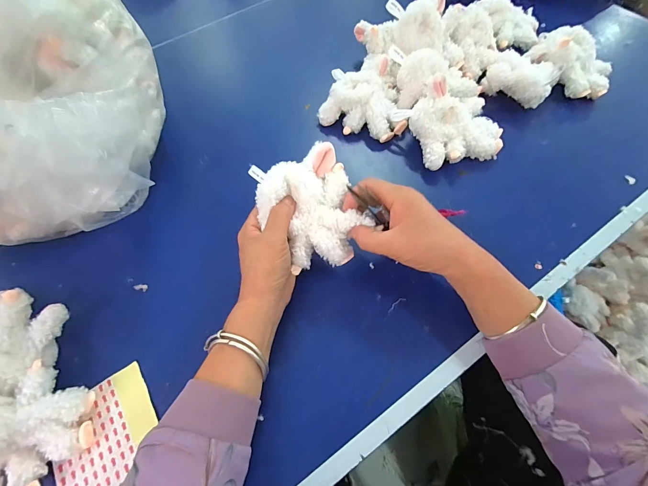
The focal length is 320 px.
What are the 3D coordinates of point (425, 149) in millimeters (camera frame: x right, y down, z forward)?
(141, -129, 441)

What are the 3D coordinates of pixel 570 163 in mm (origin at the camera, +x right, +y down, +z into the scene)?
(348, -112, 450)

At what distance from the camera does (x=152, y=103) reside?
0.43m

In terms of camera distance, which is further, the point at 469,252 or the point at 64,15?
the point at 64,15

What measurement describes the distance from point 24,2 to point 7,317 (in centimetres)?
31.7

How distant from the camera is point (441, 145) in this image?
433 mm

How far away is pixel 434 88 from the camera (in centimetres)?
42.5

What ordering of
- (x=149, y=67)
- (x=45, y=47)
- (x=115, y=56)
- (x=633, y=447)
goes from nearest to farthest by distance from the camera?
(x=633, y=447), (x=45, y=47), (x=115, y=56), (x=149, y=67)

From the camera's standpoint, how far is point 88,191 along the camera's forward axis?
0.31 metres

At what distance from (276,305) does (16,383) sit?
265 millimetres

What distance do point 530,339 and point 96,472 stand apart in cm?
42.9

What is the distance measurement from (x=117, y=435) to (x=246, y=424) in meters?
0.14

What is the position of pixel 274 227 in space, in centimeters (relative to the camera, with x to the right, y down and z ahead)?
(-5.1, -1.6, 33.1)

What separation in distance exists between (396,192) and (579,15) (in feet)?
2.11

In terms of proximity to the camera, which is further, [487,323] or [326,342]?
[326,342]

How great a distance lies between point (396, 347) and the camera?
34.5 cm

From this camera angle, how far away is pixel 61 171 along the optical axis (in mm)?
291

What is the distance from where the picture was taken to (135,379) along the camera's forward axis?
13.50 inches

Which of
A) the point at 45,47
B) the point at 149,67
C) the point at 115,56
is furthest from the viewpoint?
the point at 149,67

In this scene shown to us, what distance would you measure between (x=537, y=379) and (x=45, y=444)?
456mm

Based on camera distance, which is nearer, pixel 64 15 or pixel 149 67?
pixel 64 15

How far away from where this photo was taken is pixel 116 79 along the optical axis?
38.9 centimetres

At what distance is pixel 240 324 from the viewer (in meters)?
0.31
